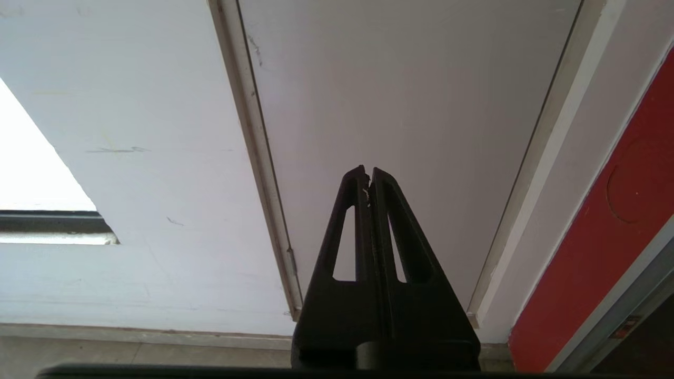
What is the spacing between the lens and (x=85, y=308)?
112.9 cm

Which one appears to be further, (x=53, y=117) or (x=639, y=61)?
(x=53, y=117)

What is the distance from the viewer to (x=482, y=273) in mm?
907

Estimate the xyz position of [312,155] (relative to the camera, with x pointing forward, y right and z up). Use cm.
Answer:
(69.9, -5.2, 7.7)

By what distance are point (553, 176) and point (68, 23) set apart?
0.87 meters

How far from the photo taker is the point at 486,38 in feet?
1.75

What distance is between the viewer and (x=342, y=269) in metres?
0.89

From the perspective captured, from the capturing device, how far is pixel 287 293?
3.266 ft

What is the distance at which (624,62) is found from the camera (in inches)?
20.06

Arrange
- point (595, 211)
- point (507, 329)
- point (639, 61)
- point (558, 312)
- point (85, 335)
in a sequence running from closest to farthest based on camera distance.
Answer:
point (639, 61) < point (595, 211) < point (558, 312) < point (507, 329) < point (85, 335)

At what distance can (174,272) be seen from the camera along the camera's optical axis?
944mm

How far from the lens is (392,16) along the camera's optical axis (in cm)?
52.2

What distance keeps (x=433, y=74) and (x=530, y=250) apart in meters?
0.48

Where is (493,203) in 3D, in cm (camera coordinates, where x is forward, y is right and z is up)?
(74.8, 34.1, -2.3)

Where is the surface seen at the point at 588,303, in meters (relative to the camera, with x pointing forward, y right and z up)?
(0.659, 0.487, -0.216)

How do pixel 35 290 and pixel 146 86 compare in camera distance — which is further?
pixel 35 290

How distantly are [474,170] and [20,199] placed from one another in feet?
3.76

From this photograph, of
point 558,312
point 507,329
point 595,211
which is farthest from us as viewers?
point 507,329

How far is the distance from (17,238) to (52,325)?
486 millimetres

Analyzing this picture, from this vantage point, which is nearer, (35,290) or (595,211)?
(595,211)

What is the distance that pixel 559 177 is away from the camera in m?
0.65

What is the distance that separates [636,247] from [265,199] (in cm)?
68.6

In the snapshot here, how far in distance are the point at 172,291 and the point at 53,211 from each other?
1.252ft
